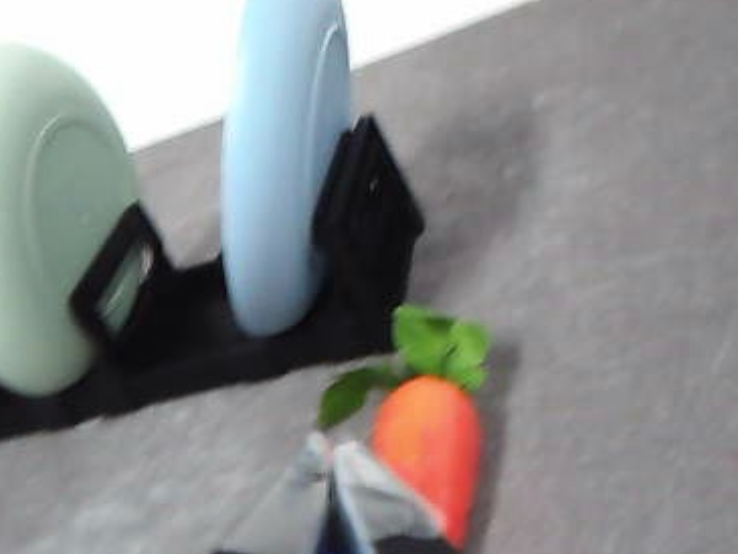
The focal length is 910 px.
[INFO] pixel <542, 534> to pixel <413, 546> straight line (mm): 250
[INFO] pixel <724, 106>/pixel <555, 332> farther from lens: pixel <724, 106>
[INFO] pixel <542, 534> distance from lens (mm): 333
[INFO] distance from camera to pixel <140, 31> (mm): 828
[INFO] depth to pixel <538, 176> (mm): 531
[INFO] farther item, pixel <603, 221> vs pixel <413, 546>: pixel <603, 221>
